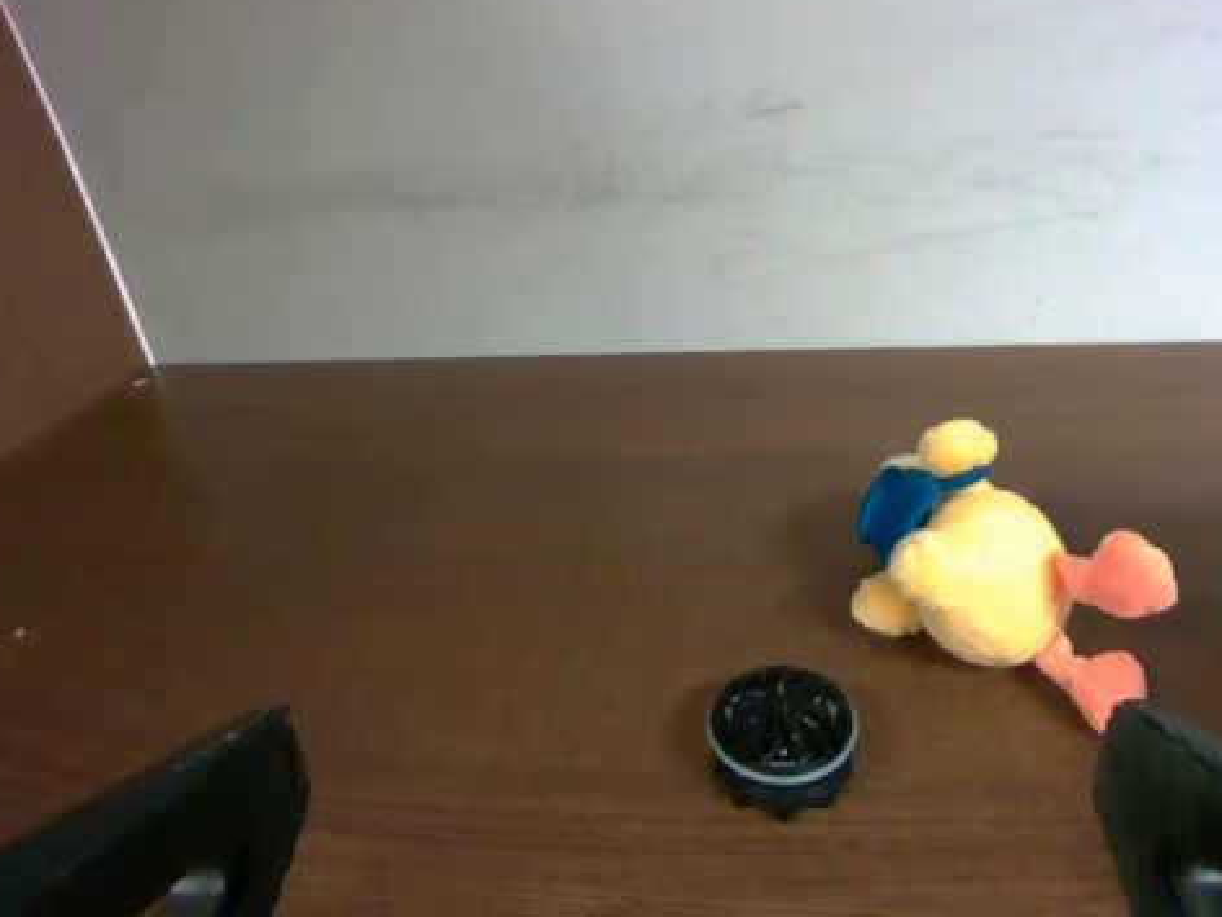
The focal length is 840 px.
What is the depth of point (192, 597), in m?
0.41
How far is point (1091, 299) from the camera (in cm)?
58.3
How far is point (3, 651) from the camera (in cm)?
38.6
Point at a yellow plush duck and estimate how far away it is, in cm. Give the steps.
Location: (982, 581)
Edge pixels: (865, 499), (1128, 615)
Apparent size = sqrt((1128 - 865)^2 + (615 - 499)^2) = 287 px
Actual size: about 10.9 cm
Distance from the camera = focal length * actual size / apparent size = 840 * 10.9 / 287 = 31.9 cm
